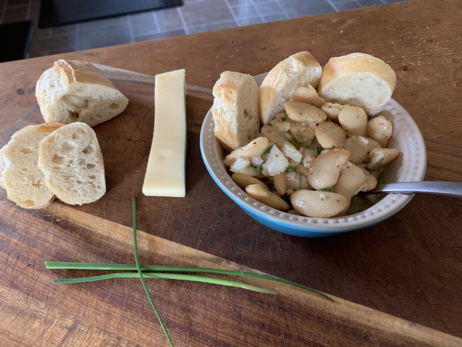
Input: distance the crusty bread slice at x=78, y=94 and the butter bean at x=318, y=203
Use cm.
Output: I'd say 22.3 cm.
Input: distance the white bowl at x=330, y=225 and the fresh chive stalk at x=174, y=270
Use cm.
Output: I'd say 10.6 cm.
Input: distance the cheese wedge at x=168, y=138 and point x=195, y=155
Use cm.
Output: I'd say 2.6 cm.
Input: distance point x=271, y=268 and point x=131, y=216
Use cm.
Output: I'd say 11.1 cm.
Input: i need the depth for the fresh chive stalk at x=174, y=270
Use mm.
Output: Somewhere near 307 mm.
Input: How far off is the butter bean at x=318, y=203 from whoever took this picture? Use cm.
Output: Looks like 28.3 cm.
